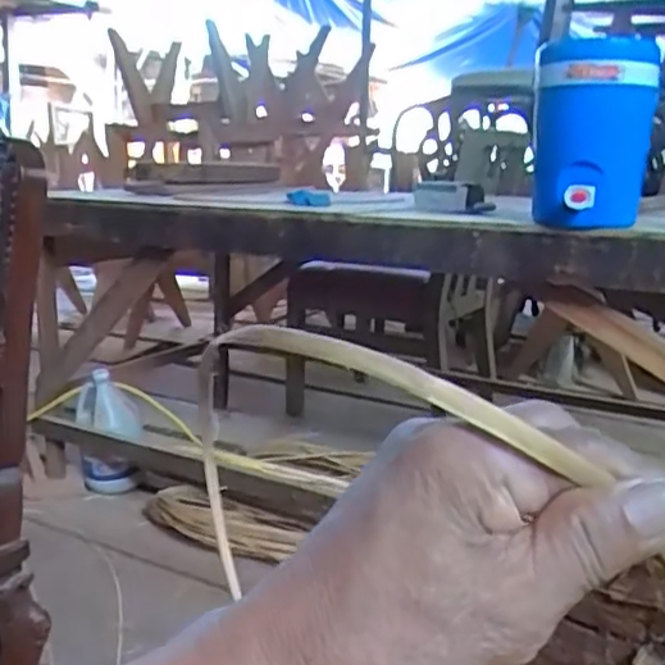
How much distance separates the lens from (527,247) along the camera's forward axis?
1.26 metres

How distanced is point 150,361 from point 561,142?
5.322ft

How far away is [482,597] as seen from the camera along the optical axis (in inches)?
7.29

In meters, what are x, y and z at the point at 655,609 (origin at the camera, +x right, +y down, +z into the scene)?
(0.087, 0.074, 0.210)

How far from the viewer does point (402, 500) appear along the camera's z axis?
197mm

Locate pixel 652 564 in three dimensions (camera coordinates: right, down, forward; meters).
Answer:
(0.086, 0.062, 0.210)

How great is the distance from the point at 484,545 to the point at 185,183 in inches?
73.68

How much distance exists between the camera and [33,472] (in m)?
2.02

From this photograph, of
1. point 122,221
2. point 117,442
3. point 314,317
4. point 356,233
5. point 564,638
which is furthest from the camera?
point 314,317

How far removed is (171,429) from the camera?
7.554ft

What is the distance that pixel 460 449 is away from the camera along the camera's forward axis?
0.650ft

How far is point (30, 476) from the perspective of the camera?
2000 millimetres

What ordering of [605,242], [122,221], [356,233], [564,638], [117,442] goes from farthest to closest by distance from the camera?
[117,442]
[122,221]
[356,233]
[605,242]
[564,638]

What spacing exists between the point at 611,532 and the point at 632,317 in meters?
1.06

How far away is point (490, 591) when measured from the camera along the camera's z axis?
0.18 meters

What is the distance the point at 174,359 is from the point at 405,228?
143.1cm

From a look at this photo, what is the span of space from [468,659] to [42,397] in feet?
6.27

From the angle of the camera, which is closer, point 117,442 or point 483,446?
point 483,446

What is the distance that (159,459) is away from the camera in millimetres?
1906

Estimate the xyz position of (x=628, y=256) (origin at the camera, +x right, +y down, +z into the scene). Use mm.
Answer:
(439, -112, 1153)

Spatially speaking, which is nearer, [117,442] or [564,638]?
[564,638]

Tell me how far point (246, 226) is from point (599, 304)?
2.195 feet
